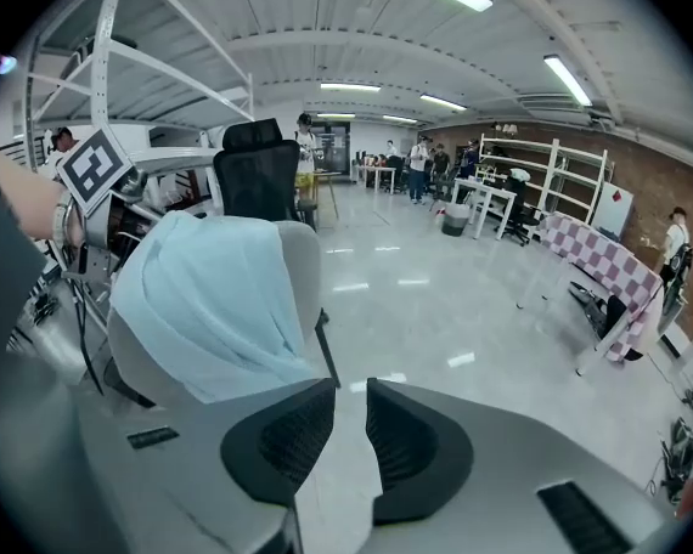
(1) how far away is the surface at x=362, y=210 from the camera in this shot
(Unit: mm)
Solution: 3399
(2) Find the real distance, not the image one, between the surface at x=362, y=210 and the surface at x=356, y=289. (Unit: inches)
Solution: 95.1
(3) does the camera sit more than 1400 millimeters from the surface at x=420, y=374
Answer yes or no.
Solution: No
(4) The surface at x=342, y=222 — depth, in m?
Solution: 2.766
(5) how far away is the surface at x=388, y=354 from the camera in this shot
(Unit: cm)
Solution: 93.9
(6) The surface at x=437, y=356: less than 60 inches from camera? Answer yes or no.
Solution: Yes
